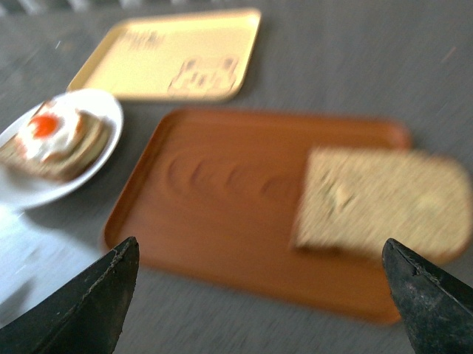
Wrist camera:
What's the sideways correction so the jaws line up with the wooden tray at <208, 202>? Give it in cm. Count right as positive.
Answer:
-4.0
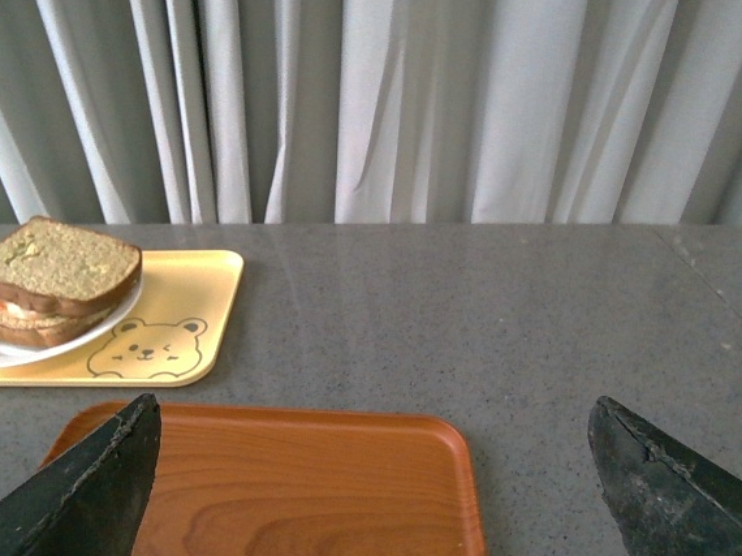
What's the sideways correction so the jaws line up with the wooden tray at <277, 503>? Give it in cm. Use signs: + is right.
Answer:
-4.5
